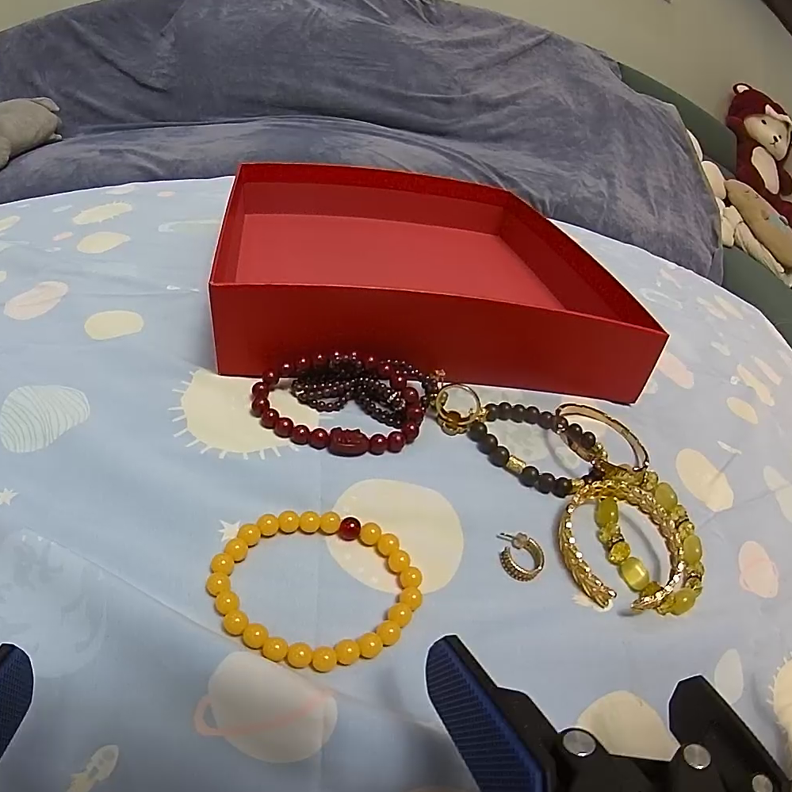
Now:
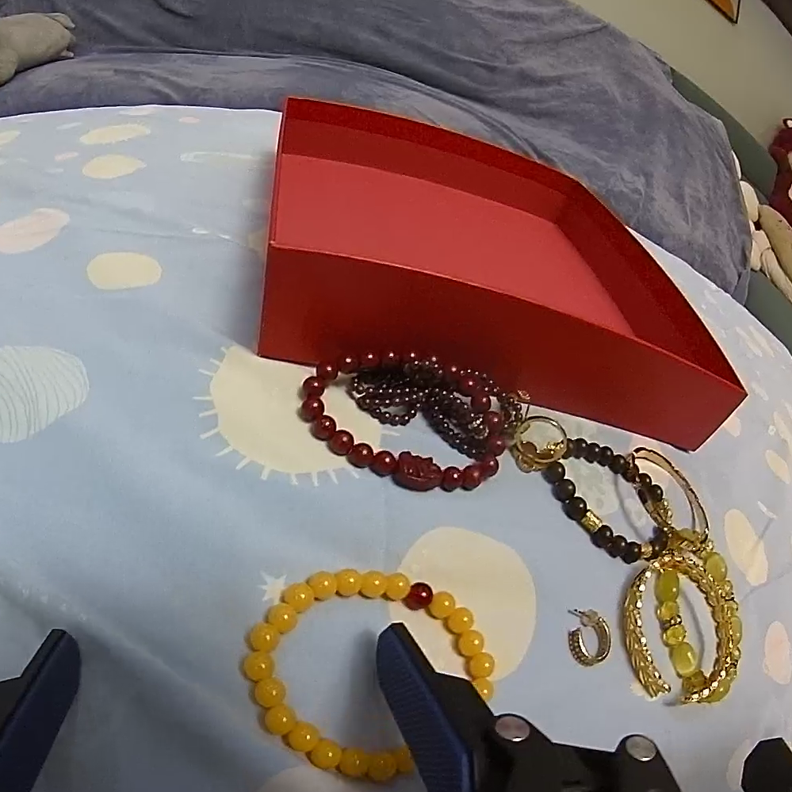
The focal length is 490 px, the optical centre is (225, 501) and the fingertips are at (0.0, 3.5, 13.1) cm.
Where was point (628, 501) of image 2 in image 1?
[559, 449]
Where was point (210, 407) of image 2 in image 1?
[181, 414]
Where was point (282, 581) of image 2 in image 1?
[237, 525]
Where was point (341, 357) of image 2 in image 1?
[281, 365]
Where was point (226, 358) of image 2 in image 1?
[194, 379]
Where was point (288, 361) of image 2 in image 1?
[244, 375]
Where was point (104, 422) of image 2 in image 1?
[100, 432]
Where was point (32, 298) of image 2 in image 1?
[42, 351]
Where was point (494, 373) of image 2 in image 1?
[414, 359]
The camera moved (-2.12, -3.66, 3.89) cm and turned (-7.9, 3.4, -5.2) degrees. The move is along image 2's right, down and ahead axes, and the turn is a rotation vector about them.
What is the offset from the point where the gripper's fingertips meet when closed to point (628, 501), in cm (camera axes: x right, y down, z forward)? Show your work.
Same point in image 1: (559, 449)
Lens distortion: too large to triangulate
Estimated depth ~ 15.0 cm
Right of the camera ~ 16.5 cm
Down from the camera ~ 0.0 cm
From the fingertips = (right, down, depth) - fingertips = (16.5, 0.0, 15.0) - (0.0, 3.5, 13.1) = (16.5, -3.5, 1.9) cm
Between the fingers? no
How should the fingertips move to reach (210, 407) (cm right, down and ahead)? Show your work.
Same point in image 1: (181, 414)
Lens distortion: small
With the camera's turn undone = (181, 414) rotated by (7.9, -3.4, 5.2) degrees = (161, 336)
Shift in y = 336 - 407 = -71 px
Pixels from centre = 336 - 501 = -165 px
Depth = (focal length * move down - pixels from centre * move ahead) / shift = (490 * (-3.66) - (-165) * 3.89) / (-71) = (-1793.4 - (-641.85)) / (-71) = -1151.55 / (-71) = 16.2 cm
Right of the camera = (x - centre x) * depth / focal length = (210 - 225) * 16.2 / 490 = -0.5 cm
Down from the camera = (y - centre y) * depth / focal length = (407 - 501) * 16.2 / 490 = -3.1 cm
From the fingertips = (right, down, depth) - fingertips = (-0.5, -3.1, 16.2) - (0.0, 3.5, 13.1) = (-0.5, -6.6, 3.1) cm
Between the fingers? no
